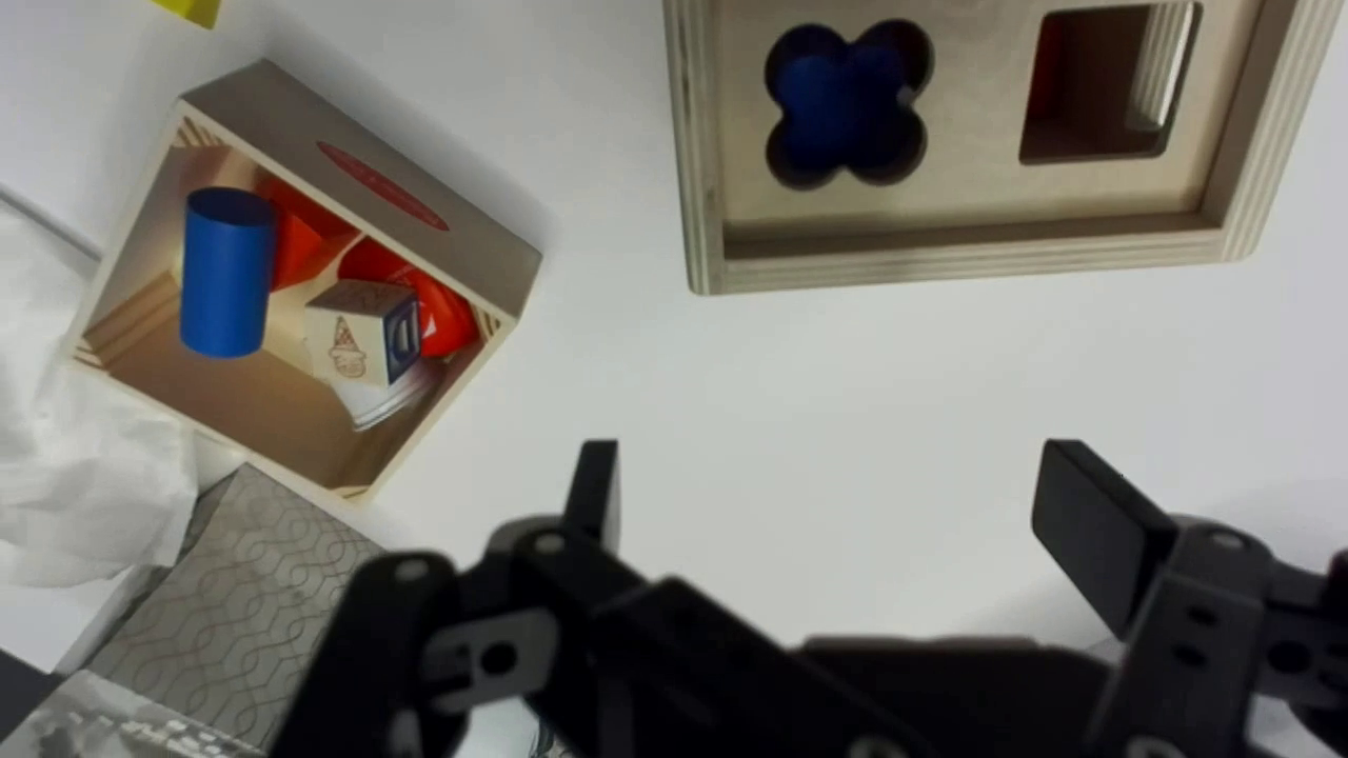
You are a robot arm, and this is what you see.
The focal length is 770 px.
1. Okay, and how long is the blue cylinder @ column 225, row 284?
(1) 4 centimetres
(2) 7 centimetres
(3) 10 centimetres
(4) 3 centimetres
2
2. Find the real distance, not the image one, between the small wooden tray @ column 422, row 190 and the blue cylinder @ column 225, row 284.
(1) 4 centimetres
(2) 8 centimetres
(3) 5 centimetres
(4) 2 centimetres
2
